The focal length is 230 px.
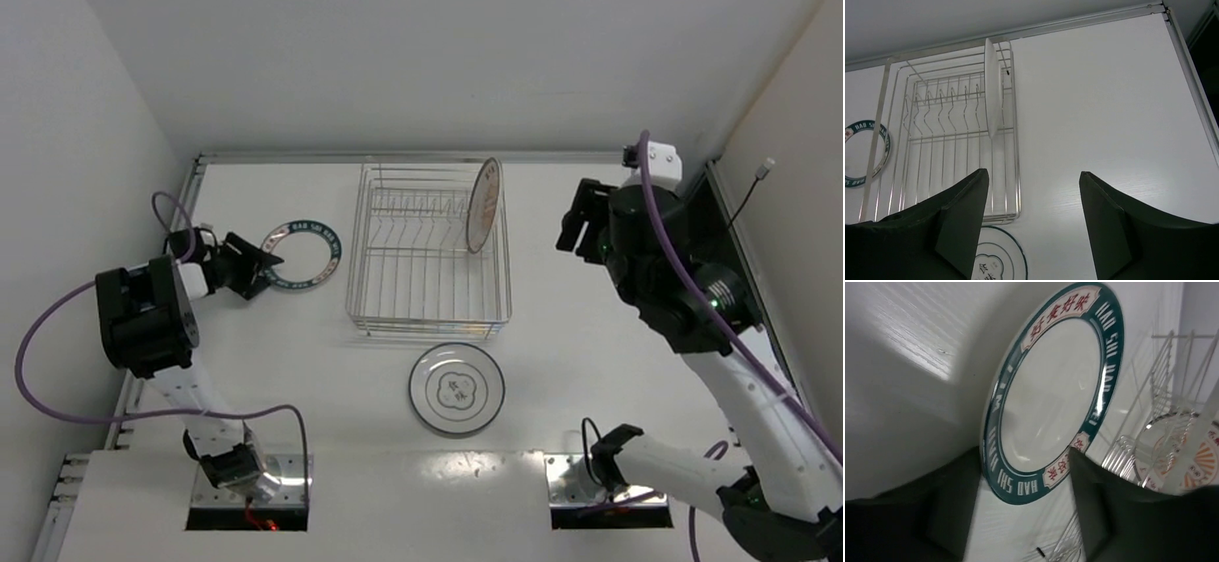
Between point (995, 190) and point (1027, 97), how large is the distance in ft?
0.793

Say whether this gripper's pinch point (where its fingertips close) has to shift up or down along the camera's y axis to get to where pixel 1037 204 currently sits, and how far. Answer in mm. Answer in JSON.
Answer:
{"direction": "down", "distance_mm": 112}

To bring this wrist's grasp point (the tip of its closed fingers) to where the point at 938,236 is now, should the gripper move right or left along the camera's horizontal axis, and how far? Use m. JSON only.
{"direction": "left", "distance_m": 0.029}

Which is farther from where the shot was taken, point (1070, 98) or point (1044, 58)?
point (1044, 58)

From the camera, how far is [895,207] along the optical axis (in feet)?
1.771

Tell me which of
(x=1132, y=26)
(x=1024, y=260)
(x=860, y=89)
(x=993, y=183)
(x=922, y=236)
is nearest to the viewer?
(x=922, y=236)

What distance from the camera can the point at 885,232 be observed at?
0.049m

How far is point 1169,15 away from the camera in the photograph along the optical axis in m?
0.614

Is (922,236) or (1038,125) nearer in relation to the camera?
(922,236)

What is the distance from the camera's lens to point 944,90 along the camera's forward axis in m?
0.627

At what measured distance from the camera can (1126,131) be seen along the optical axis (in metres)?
0.517

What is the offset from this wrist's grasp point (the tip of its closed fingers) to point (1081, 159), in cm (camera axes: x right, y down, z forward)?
(10.3, 1.4, 36.2)

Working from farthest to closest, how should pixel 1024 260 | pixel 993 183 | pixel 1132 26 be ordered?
pixel 1132 26 → pixel 993 183 → pixel 1024 260

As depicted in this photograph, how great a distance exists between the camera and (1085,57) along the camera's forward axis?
0.598 m

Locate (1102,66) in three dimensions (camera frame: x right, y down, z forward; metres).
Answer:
(0.168, -0.195, 0.581)

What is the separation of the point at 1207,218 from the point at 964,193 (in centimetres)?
50.9

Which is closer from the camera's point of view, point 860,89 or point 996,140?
point 996,140

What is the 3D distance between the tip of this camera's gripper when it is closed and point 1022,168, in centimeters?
37.7

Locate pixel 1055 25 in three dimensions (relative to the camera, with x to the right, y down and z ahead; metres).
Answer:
(0.055, -0.334, 0.649)

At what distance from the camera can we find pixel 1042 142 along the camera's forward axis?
53.7cm

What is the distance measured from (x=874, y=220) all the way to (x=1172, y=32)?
2.871 feet

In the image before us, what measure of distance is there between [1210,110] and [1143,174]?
22.1 cm

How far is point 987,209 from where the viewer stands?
506 mm

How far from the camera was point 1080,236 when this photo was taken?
46.2 cm

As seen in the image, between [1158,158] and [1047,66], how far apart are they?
0.351 metres

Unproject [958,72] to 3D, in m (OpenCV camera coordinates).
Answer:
(-0.218, -0.197, 0.640)

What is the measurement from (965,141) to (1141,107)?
428 millimetres
